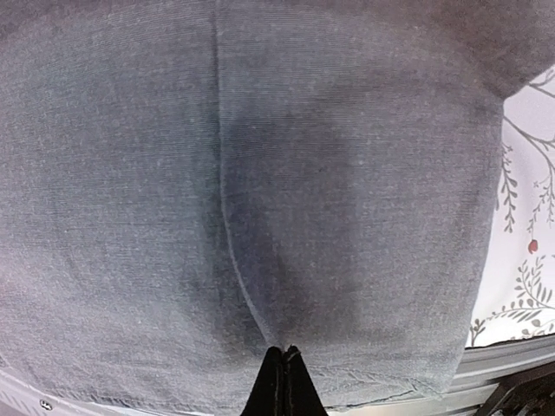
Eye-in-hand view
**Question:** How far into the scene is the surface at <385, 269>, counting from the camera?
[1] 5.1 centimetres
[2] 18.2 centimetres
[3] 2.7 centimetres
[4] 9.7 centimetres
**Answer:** [4]

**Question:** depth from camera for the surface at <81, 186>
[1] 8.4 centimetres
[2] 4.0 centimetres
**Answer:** [1]

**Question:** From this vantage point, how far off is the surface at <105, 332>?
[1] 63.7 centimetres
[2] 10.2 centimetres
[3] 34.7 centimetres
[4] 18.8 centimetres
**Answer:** [2]

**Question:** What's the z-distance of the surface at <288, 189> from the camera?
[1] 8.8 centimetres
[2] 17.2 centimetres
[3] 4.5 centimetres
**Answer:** [1]

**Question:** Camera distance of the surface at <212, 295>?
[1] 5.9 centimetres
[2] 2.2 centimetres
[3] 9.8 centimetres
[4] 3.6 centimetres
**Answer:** [3]

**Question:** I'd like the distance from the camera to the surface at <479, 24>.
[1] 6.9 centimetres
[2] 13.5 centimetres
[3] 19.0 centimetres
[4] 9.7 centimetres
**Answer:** [1]

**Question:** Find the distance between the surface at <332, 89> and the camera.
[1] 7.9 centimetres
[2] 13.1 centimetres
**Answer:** [1]

